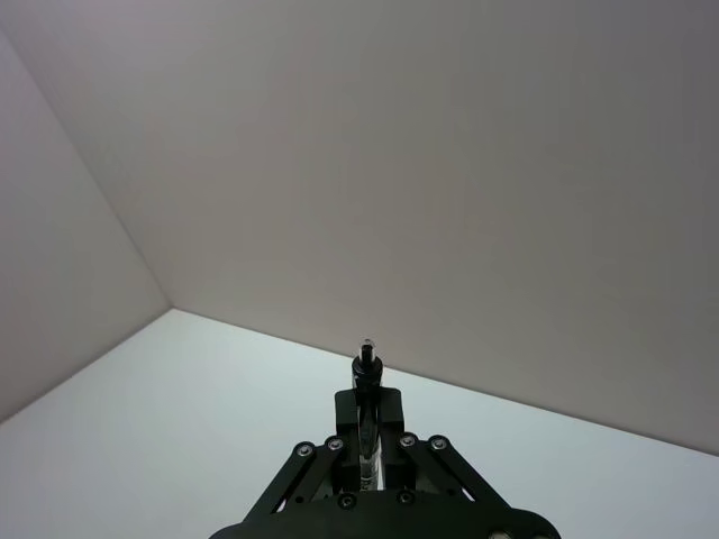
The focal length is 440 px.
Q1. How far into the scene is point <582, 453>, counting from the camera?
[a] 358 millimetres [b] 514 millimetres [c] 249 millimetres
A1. [a]

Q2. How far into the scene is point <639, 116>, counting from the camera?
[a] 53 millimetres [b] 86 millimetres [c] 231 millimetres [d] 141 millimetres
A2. [c]

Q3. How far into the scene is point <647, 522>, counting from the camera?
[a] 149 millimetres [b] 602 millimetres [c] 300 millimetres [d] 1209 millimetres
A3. [c]

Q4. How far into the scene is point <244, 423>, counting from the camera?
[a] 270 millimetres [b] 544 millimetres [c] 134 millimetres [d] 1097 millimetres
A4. [b]

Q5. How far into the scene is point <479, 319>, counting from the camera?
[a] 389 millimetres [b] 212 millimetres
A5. [a]

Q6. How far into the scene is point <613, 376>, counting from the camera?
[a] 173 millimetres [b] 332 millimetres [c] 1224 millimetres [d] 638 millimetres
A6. [b]

